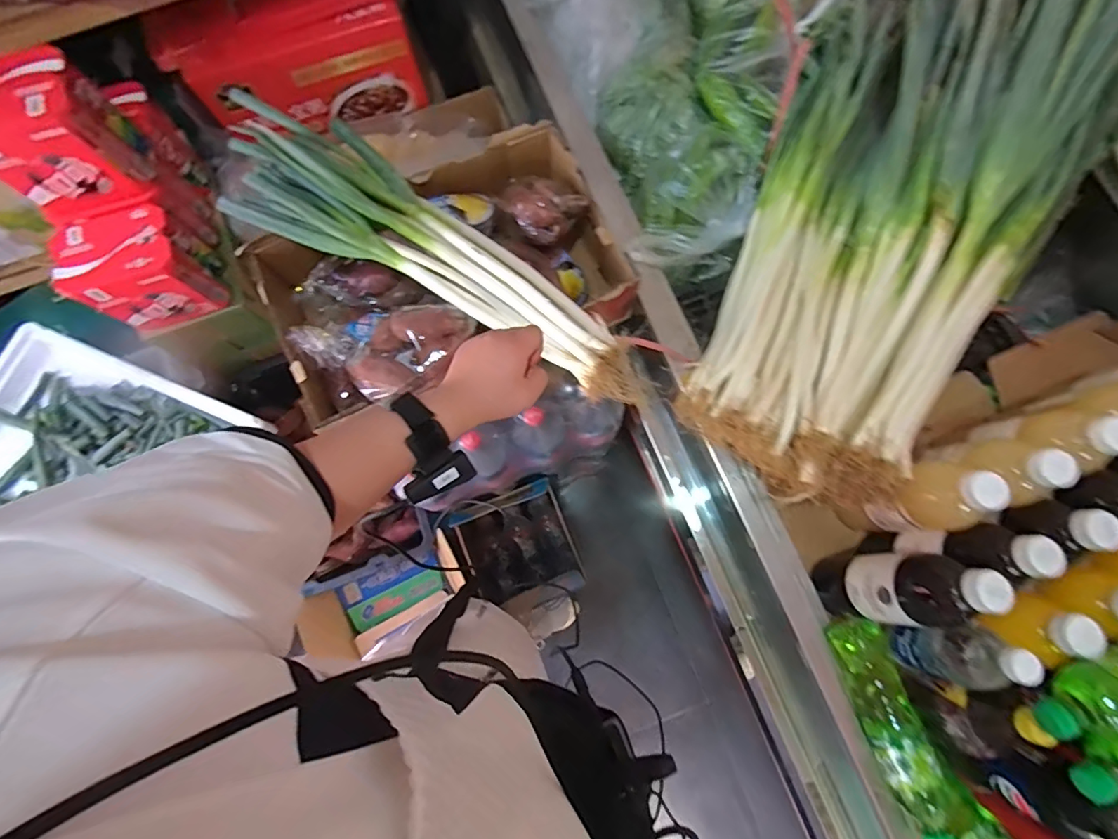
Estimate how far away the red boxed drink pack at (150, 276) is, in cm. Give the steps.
Edge pixels: (51, 267), (222, 267)
True size ≈ 29.0 cm
Apparent size = 222 − 51 = 171 px
Focal length ≈ 500 px
Distance from the camera = focal length × true size ÷ apparent size = 500 × 29.0 ÷ 171 = 84.8 cm
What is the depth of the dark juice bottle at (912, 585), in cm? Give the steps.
Edge pixels: (812, 582), (1015, 594)
True size ≈ 24.9 cm
Apparent size = √((1015 − 812)² + (594 − 582)²) = 203 px
Distance from the camera = focal length × true size ÷ apparent size = 500 × 24.9 ÷ 203 = 61.3 cm
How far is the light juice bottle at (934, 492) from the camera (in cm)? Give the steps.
Edge pixels: (839, 509), (1004, 509)
True size ≈ 21.1 cm
Apparent size = 1004 − 839 = 165 px
Distance from the camera = focal length × true size ÷ apparent size = 500 × 21.1 ÷ 165 = 63.9 cm
